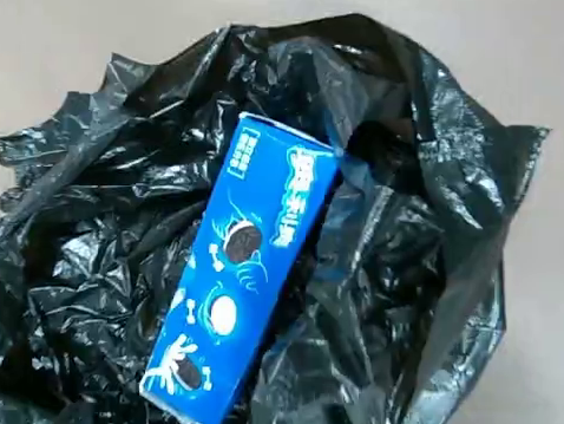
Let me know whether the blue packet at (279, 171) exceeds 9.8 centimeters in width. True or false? false
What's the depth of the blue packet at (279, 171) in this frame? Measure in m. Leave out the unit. 0.220
